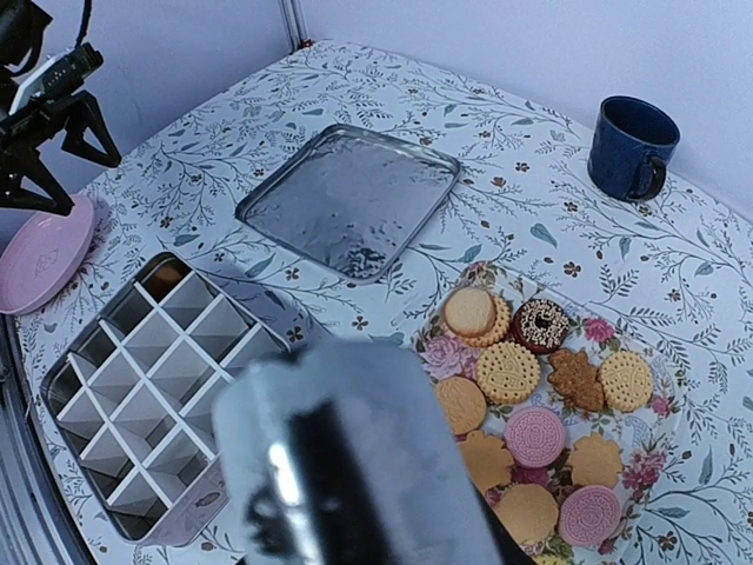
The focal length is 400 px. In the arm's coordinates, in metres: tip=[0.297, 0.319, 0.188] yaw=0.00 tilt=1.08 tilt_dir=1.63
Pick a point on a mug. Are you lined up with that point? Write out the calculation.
Mug: pixel (626, 135)
Where the gripper would land if lowered straight down: (411, 515)
Gap right in the image ≈ 0.224 m
Gap up in the image ≈ 0.273 m
Image right, in the arm's axes = (cos(yaw), sin(yaw)) = (cos(0.00), sin(0.00)) = (1.000, 0.000)
Image up, in the arm's axes = (-sin(yaw), cos(yaw)) = (0.000, 1.000)
Move = gap right * image right + gap up * image up = 0.224 * (1.000, 0.000) + 0.273 * (0.000, 1.000) = (0.224, 0.273) m
Goal = tip + move = (0.297, 0.319) + (0.224, 0.273) = (0.521, 0.592) m
Distance to move = sqrt(0.224^2 + 0.273^2) = 0.353 m
Lined up (within 0.02 m)? 0.353 >= 0.02, so no
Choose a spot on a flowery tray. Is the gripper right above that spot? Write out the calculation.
Flowery tray: pixel (644, 432)
Where the gripper would land if lowered straight down: (411, 515)
Gap right in the image ≈ 0.178 m
Gap up in the image ≈ 0.034 m
Image right, in the arm's axes = (cos(yaw), sin(yaw)) = (cos(0.00), sin(0.00)) = (1.000, 0.000)
Image up, in the arm's axes = (-sin(yaw), cos(yaw)) = (0.000, 1.000)
Move = gap right * image right + gap up * image up = 0.178 * (1.000, 0.000) + 0.034 * (0.000, 1.000) = (0.178, 0.034) m
Goal = tip + move = (0.297, 0.319) + (0.178, 0.034) = (0.475, 0.353) m
Distance to move = sqrt(0.178^2 + 0.034^2) = 0.181 m
Lined up (within 0.02 m)? 0.181 >= 0.02, so no
